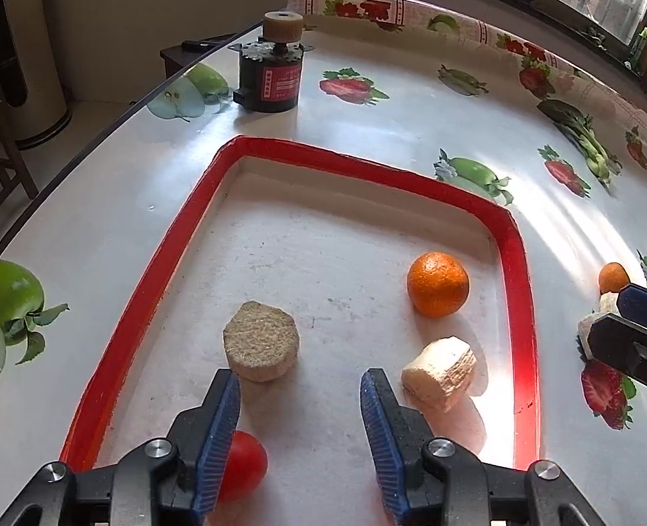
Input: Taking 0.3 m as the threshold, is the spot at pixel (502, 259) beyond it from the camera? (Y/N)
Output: N.
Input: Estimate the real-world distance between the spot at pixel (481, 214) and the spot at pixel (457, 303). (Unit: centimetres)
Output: 9 cm.
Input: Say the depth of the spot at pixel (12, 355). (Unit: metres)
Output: 0.14 m.
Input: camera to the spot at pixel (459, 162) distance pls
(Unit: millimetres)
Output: 313 mm.
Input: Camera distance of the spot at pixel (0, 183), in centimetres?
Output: 109 cm.
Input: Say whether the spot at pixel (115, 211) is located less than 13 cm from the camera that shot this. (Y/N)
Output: N.
